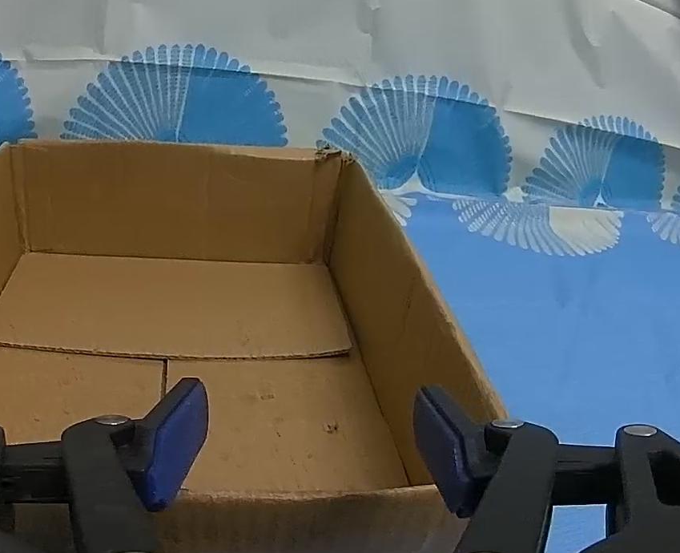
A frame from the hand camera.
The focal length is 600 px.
Prompt: What's farther from the viewpoint: pixel (x=633, y=408) or pixel (x=122, y=447)?
Response: I think pixel (x=633, y=408).

Prompt: From where this photo was taken, how far away is pixel (x=617, y=457)?
Response: About 0.084 m from the camera.

Prompt: Of pixel (x=336, y=117) and pixel (x=38, y=415), which has the smaller depth?
Response: Pixel (x=38, y=415) is closer.

Prompt: What depth would a depth sensor at the camera report for pixel (x=155, y=50)?
Response: 0.627 m, roughly.

Prompt: Find the real distance, not the image one, between pixel (x=345, y=418) and pixel (x=336, y=117).
Response: Close to 0.445 m.

Prompt: distance camera pixel (x=345, y=418)
Response: Depth: 0.356 m.

